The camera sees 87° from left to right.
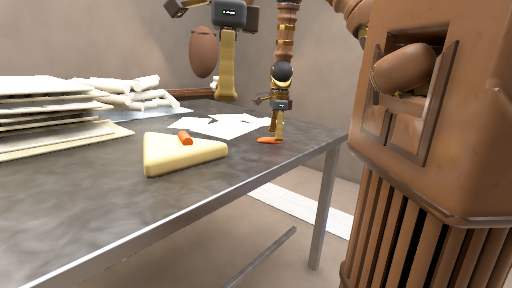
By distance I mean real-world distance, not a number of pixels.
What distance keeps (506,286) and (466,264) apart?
59.04 inches

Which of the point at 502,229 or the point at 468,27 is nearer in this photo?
the point at 468,27

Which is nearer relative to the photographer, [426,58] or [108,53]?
[426,58]

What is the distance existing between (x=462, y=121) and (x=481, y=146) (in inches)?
1.46

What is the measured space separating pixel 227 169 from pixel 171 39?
218.8cm

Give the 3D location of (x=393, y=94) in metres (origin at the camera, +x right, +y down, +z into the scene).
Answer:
(0.239, -0.086, 0.473)

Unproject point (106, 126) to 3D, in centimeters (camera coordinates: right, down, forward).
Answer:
(-48.6, -5.7, 88.5)

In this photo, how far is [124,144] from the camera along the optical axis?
83.2 cm

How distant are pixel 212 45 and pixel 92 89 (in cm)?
69.8

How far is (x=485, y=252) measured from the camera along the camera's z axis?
17.28 inches

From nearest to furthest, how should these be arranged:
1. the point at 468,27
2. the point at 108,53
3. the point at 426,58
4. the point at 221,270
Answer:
the point at 468,27 → the point at 426,58 → the point at 221,270 → the point at 108,53

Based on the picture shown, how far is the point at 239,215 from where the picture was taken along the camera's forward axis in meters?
1.867

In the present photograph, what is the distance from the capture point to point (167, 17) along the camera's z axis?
7.955 ft

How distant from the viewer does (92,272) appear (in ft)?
1.294

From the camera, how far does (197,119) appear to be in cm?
118.7

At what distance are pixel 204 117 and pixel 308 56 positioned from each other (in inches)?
64.53

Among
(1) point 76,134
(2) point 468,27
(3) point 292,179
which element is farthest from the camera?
(3) point 292,179

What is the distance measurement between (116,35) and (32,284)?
2.213m

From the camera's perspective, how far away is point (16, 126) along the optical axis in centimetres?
68.9

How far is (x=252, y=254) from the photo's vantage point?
1511 millimetres

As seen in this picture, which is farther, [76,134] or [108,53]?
[108,53]

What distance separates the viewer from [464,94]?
34.1 cm

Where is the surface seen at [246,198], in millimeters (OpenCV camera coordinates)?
(-73, 420, 2095)
